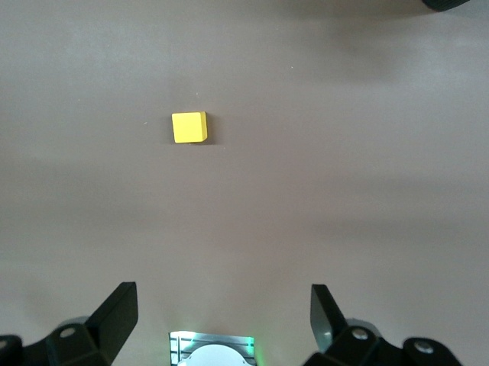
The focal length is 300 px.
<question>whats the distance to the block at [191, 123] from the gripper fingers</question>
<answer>38.5 cm</answer>
